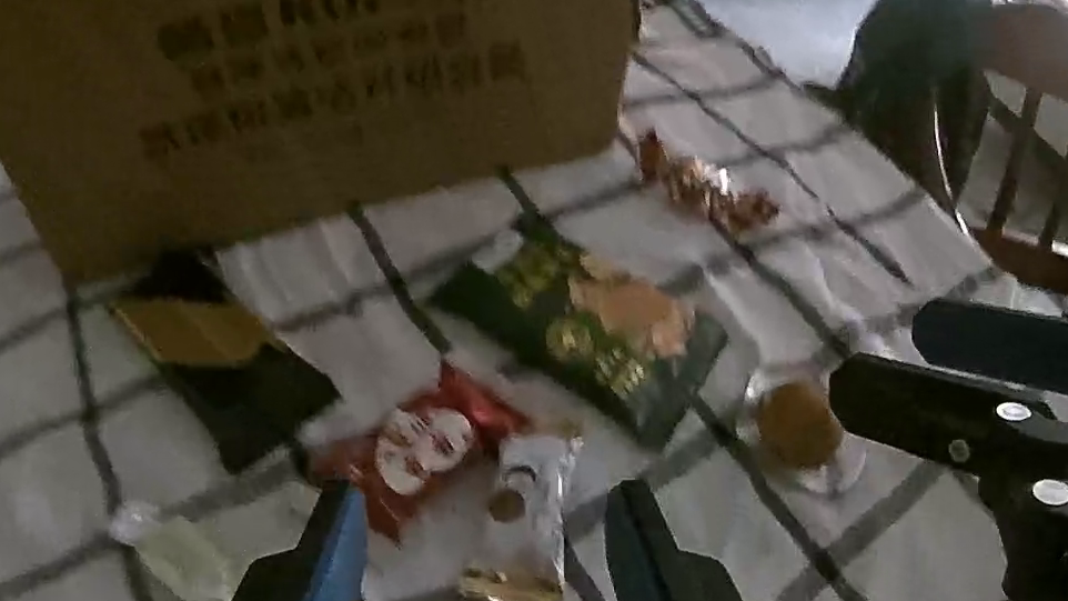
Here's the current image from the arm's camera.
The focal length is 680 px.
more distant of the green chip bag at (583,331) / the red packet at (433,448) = green chip bag
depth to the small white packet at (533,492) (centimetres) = 17
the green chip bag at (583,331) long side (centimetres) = 8
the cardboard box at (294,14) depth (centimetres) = 18
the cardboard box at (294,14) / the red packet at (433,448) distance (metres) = 0.13
